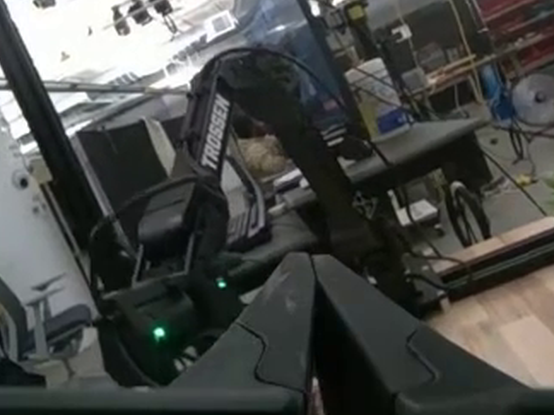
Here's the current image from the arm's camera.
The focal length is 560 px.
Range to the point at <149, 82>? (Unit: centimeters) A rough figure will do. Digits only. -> 454
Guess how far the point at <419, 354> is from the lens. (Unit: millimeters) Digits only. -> 68
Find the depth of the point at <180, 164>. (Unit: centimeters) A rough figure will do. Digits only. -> 54
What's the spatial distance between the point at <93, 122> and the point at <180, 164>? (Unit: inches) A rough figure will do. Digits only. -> 165
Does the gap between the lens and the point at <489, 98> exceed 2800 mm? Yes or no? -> Yes
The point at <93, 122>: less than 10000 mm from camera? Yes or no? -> Yes
